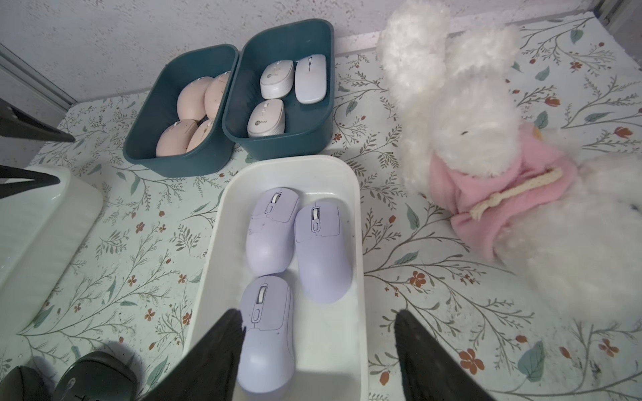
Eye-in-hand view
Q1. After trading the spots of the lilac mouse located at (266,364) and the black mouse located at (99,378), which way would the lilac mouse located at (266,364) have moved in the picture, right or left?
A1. left

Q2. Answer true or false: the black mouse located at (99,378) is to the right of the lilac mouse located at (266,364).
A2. false

